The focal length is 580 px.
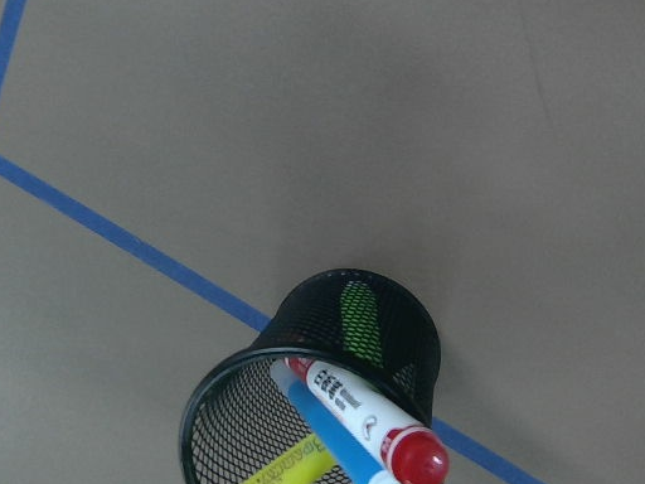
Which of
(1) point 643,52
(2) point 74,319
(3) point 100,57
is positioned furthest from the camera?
(2) point 74,319

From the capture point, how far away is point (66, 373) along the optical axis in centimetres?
32.5

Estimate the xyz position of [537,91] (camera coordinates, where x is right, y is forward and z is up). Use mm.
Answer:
(87, 237, 61)

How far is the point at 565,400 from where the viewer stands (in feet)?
0.867

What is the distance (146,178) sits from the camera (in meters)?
0.284

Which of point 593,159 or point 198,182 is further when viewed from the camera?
point 198,182

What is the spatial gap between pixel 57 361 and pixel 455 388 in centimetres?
21.8

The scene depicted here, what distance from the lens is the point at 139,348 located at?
0.310 meters

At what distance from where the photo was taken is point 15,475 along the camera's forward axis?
353 millimetres

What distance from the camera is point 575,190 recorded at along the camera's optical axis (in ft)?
0.796

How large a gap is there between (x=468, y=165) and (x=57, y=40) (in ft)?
0.663

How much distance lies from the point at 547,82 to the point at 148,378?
0.799 feet

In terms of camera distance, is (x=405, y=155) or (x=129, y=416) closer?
(x=405, y=155)

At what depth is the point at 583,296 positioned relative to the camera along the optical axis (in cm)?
25.2

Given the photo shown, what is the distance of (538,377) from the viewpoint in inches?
10.41

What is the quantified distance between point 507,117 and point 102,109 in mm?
187

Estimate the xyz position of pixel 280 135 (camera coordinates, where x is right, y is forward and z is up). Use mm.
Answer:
(-19, 264, 48)

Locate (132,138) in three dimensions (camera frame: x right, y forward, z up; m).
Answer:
(-0.092, 0.281, 0.050)

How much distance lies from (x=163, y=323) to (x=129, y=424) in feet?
0.223

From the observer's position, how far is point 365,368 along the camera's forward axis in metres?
0.180

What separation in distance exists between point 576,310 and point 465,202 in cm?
6.7

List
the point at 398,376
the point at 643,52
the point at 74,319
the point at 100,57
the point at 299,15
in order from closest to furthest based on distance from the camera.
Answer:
the point at 398,376 < the point at 643,52 < the point at 299,15 < the point at 100,57 < the point at 74,319
